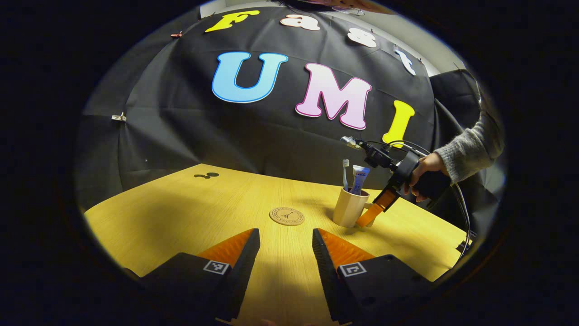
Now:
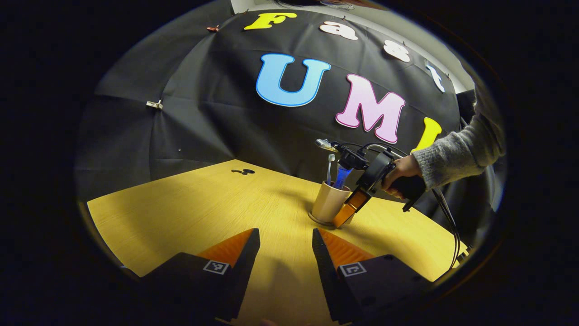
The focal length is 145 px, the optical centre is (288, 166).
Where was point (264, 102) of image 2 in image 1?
[221, 101]
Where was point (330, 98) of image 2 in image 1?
[289, 89]
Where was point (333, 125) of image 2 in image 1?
[293, 116]
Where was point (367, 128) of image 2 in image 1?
[331, 116]
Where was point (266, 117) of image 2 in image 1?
[224, 116]
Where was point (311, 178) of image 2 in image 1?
[281, 175]
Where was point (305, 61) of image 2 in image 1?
[261, 56]
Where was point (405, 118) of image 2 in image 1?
[372, 103]
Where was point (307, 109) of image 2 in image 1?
[265, 104]
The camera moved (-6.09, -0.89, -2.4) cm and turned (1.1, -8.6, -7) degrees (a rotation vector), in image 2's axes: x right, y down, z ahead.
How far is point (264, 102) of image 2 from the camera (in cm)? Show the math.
Match in image 1: (221, 101)
Lens distortion: too large to triangulate
Estimated depth ≈ 59.0 cm
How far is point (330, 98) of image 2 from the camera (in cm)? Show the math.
Match in image 1: (289, 89)
Lens distortion: too large to triangulate
Estimated depth ≈ 56.3 cm
